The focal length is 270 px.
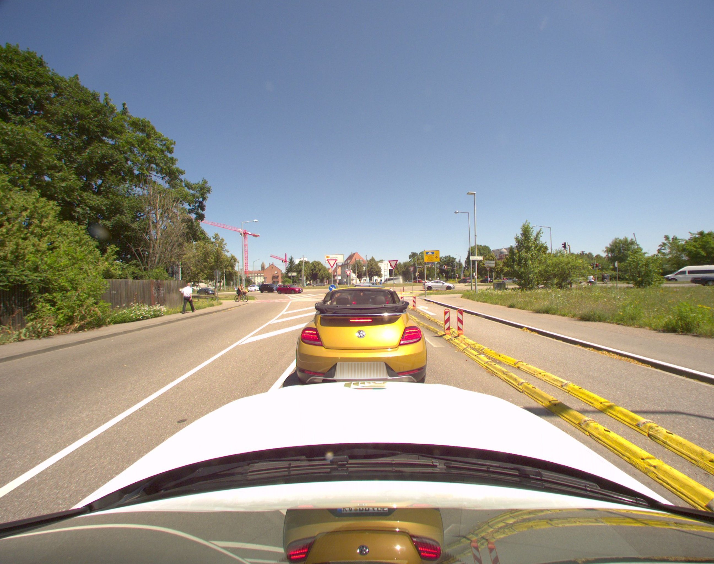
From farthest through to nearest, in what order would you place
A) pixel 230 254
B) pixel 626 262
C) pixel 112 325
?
1. pixel 230 254
2. pixel 626 262
3. pixel 112 325

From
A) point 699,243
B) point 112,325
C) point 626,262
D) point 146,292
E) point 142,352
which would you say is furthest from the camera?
point 699,243

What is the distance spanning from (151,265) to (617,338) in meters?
22.3

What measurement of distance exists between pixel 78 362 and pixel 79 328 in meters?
5.64

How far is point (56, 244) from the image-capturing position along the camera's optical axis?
12754 millimetres

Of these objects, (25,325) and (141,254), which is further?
(141,254)

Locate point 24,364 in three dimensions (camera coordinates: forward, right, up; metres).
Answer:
(6.01, -7.59, -1.87)

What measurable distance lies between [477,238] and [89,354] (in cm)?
2177

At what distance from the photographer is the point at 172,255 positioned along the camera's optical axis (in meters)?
17.0

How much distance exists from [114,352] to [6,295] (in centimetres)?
566

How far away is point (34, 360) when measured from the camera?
20.6 feet

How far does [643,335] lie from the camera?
6321 millimetres

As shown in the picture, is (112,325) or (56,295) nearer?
(56,295)

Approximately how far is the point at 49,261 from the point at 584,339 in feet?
64.1

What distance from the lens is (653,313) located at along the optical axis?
783 centimetres

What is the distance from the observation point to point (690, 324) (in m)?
6.18

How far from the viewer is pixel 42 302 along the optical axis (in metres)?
9.42

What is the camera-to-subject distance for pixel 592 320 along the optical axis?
836 centimetres

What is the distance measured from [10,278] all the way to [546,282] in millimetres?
31231

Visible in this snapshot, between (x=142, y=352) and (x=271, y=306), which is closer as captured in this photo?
(x=142, y=352)

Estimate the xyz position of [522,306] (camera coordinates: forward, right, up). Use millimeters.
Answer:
(12302, 7375, -1181)

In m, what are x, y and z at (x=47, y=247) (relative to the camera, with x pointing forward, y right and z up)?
(10.79, -12.69, 1.33)

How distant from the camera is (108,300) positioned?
12294mm
